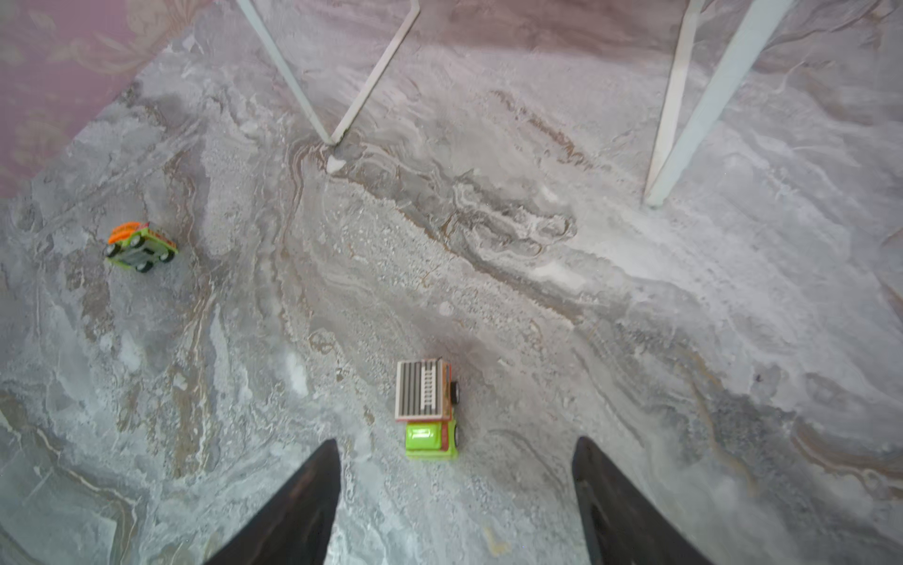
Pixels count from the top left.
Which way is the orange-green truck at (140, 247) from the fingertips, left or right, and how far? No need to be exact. left: 27 cm
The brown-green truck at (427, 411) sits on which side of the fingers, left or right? left
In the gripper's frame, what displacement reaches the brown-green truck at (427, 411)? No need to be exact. left: 1 cm, down: 5 cm, forward: 6 cm
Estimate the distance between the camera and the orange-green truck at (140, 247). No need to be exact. ~27 cm
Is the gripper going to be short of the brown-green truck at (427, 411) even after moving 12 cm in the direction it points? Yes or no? no
